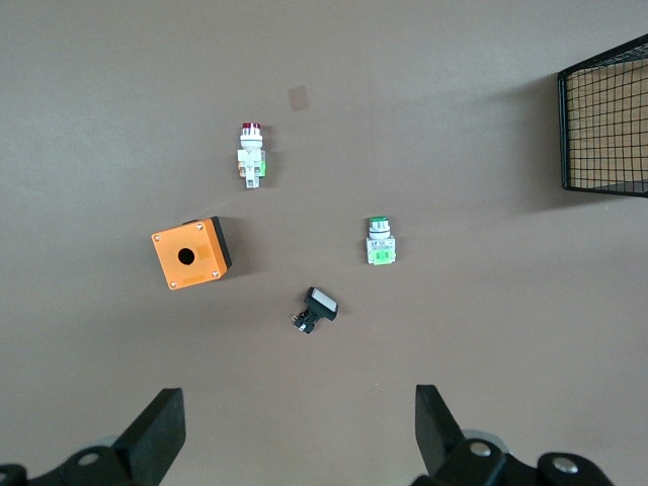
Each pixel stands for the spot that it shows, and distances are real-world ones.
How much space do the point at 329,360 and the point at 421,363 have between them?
5.56 inches

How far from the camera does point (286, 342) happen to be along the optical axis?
0.594 meters

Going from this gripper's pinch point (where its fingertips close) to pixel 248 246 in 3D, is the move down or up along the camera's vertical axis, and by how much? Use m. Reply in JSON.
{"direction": "up", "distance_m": 0.063}

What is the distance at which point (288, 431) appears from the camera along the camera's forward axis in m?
0.625

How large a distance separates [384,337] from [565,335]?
10.81 inches

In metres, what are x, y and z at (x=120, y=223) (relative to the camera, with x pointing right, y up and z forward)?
(-0.294, 0.034, 0.557)

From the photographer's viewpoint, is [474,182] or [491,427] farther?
[491,427]

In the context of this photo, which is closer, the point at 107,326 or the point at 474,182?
the point at 474,182

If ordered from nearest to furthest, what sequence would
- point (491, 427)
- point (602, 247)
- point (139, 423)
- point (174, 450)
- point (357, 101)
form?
point (139, 423) < point (174, 450) < point (357, 101) < point (602, 247) < point (491, 427)

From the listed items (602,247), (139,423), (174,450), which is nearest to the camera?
(139,423)

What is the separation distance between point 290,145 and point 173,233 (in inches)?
7.56

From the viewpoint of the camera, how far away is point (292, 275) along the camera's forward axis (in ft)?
1.876

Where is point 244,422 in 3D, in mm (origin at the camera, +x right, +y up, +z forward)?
(-132, -279, 622)

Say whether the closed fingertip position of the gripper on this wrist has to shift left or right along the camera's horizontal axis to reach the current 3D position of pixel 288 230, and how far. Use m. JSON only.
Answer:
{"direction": "left", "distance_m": 0.045}

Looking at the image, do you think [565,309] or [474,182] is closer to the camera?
[474,182]

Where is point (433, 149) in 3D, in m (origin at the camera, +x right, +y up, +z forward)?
(0.145, 0.134, 0.534)

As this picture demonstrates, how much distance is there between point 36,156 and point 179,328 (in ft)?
1.019

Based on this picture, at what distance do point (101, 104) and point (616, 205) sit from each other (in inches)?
28.50

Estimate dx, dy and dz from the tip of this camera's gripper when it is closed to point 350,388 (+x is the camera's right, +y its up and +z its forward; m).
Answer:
(0.047, -0.157, 0.444)

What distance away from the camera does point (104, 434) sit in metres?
0.628

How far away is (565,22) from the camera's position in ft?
1.644

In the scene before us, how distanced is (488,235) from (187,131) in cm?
44.3

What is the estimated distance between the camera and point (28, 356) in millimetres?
600

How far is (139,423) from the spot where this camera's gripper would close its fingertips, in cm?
6.5

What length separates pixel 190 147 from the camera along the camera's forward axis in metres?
0.535

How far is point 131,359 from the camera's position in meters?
0.601

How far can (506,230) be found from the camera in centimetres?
55.6
